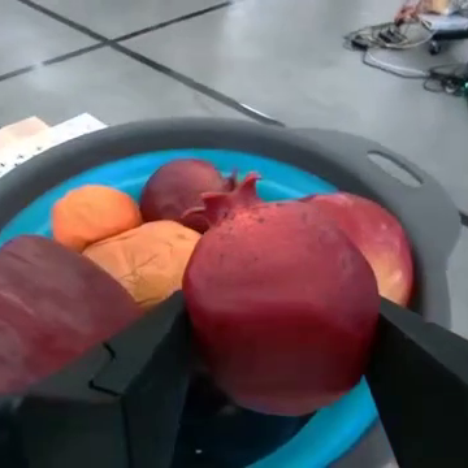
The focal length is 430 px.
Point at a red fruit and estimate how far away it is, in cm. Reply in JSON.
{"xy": [280, 284], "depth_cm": 8.4}
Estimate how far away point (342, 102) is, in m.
2.409
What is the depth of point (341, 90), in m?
2.494
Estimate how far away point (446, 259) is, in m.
0.165
